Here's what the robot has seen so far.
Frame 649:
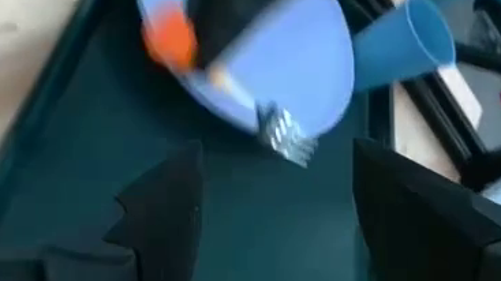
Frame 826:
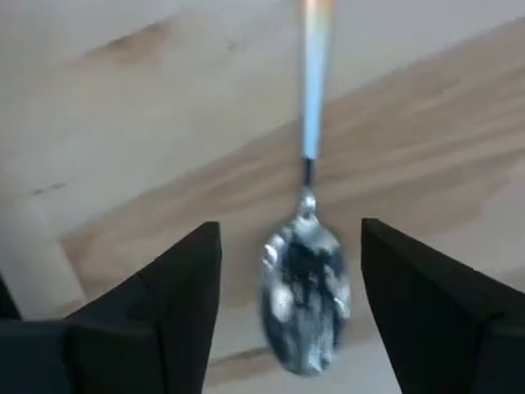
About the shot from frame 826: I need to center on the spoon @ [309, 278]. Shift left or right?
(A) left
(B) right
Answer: (B) right
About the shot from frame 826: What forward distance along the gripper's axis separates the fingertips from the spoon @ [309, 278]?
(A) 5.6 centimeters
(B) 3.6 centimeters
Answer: (B) 3.6 centimeters
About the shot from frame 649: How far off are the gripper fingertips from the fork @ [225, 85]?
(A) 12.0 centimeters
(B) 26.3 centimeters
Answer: (B) 26.3 centimeters
